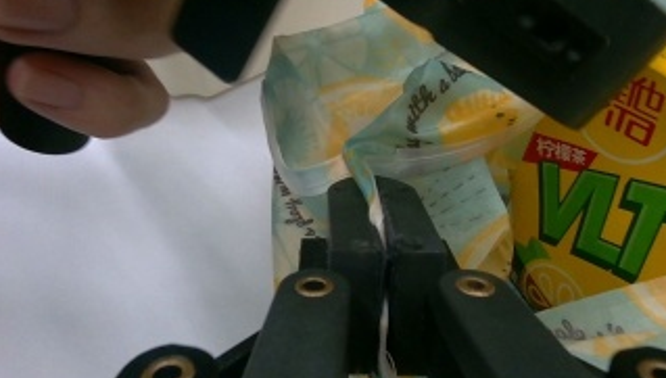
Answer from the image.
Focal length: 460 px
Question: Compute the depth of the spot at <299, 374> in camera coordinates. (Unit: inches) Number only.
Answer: 2.1

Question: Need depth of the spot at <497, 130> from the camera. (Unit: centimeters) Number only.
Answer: 12.9

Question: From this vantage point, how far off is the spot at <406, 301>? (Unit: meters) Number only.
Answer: 0.078

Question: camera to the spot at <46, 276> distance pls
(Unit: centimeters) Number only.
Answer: 19.2

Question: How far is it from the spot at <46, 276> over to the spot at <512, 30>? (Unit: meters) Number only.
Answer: 0.202

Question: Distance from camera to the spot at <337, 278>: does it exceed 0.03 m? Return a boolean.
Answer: true

